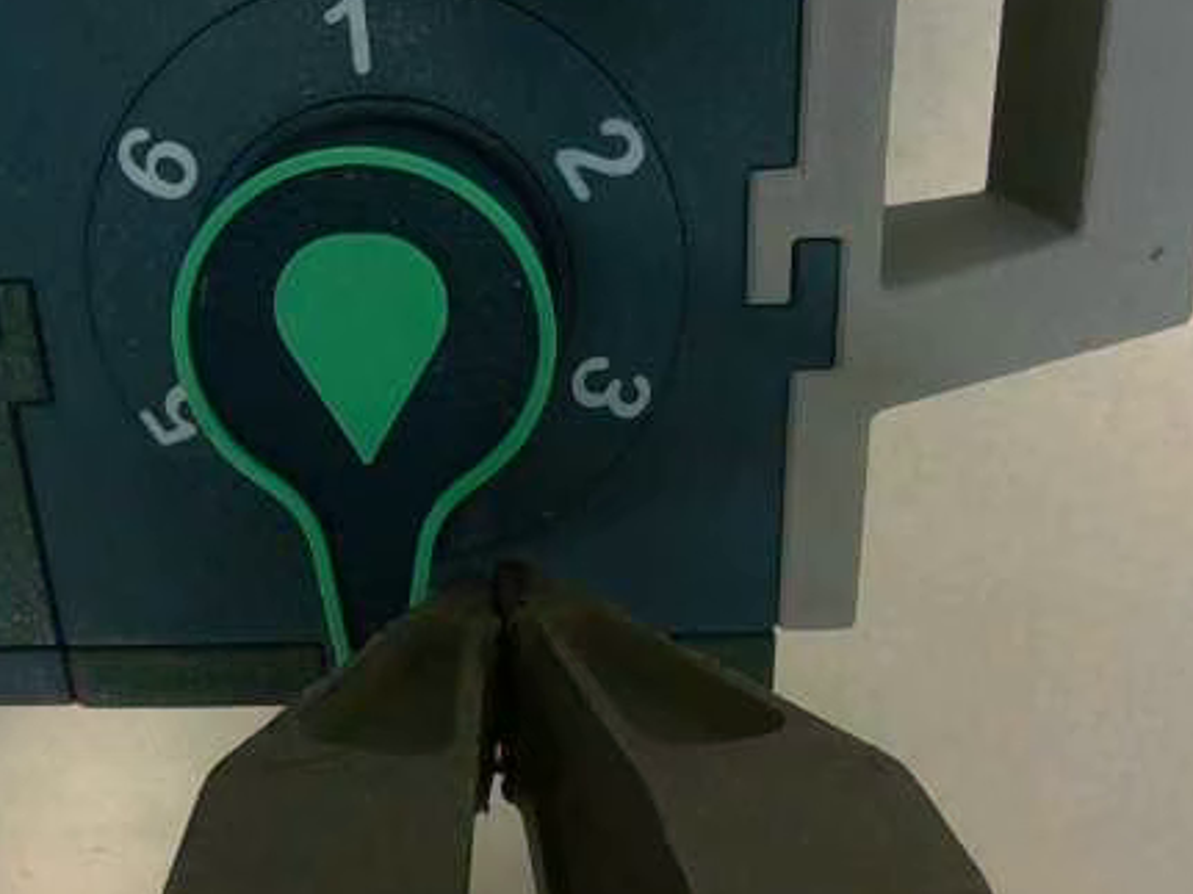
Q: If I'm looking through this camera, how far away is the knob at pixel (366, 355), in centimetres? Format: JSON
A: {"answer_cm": 12.6}
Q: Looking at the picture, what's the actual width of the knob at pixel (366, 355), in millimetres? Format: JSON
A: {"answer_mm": 41}
